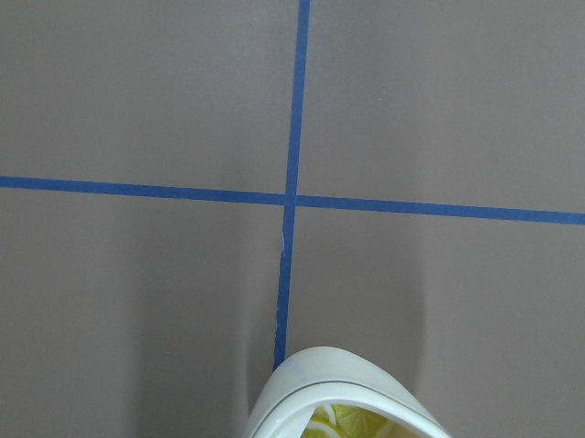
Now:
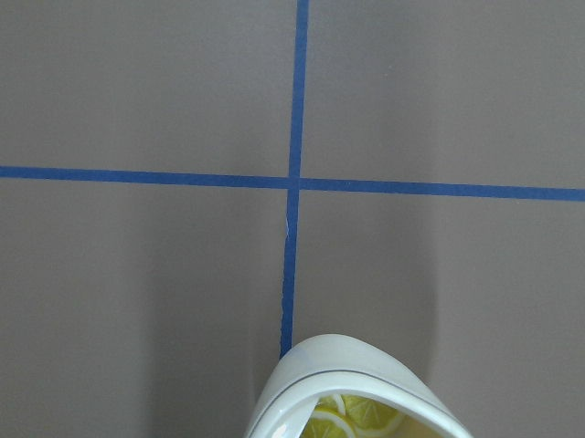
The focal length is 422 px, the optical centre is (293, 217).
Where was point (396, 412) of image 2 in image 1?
[385, 422]
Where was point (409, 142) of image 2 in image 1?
[401, 164]
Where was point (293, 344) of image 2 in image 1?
[287, 356]
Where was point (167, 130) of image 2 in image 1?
[169, 146]
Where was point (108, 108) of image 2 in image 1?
[111, 122]
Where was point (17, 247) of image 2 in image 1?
[17, 256]
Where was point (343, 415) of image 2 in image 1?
[333, 425]
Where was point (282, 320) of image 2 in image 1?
[276, 332]
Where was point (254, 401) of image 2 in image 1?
[247, 410]
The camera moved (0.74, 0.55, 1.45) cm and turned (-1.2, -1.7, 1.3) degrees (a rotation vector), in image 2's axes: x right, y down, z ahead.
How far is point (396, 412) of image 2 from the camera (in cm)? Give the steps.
In image 1: (385, 422)
Lens distortion: small
With the camera's turn undone = (385, 422) rotated by (1.2, 1.7, -1.3) degrees = (402, 410)
Parallax in x = 402 - 396 = 6 px, too small to triangulate
Estimated depth ~ 33.9 cm
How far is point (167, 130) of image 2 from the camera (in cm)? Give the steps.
In image 1: (169, 146)
Lens distortion: small
With the camera's turn undone = (169, 146) rotated by (1.2, 1.7, -1.3) degrees = (180, 140)
Parallax in x = 180 - 167 = 13 px
Pixels from centre = 180 - 293 = -113 px
Depth = (focal length * move right - pixels from centre * move ahead) / parallax = (422 * 0.74 - (-113) * 1.45) / 13 = (312.28 - (-163.85)) / 13 = 476.13 / 13 = 36.6 cm
